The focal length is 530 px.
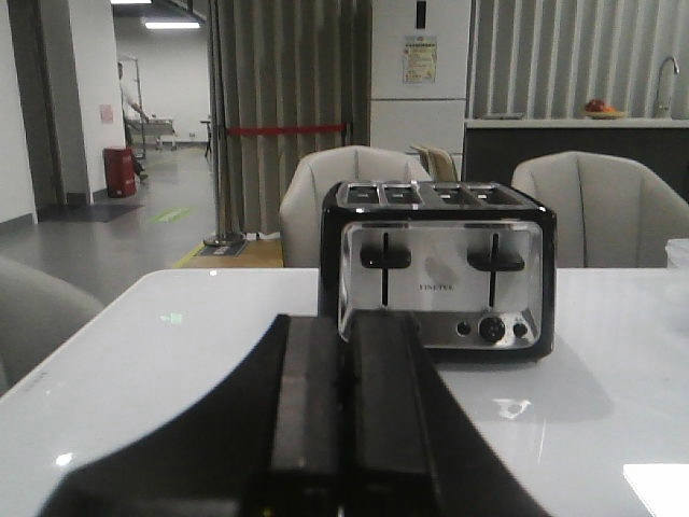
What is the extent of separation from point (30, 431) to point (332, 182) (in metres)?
1.12

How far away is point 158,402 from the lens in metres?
0.52

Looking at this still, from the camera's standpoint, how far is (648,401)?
523 millimetres

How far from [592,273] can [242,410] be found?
37.68 inches

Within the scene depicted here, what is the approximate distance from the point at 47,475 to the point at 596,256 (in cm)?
133.7

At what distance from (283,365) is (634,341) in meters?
0.68

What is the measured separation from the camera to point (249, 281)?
88.3cm

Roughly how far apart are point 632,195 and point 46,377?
1.35 metres

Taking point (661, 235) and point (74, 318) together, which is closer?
point (74, 318)

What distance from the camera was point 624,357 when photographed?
2.031ft

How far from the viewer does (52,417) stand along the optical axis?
0.50 meters

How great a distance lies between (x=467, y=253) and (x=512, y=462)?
210mm

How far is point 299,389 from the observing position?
0.290ft

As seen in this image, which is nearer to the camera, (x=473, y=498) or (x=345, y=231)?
(x=473, y=498)

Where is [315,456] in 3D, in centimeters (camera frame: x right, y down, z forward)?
(-0.4, 3.1, 7.3)

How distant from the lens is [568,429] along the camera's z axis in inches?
18.69

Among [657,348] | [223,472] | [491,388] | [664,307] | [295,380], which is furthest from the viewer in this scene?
[664,307]

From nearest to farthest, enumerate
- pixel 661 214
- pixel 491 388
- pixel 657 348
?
pixel 491 388 → pixel 657 348 → pixel 661 214

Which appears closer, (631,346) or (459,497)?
(459,497)

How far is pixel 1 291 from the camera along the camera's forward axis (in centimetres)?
67.0

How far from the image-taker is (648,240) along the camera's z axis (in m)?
1.35

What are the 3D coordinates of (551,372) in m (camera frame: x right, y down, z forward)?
(0.227, 0.152, 0.585)

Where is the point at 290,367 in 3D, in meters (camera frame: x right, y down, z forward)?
(-0.010, 0.024, 0.094)
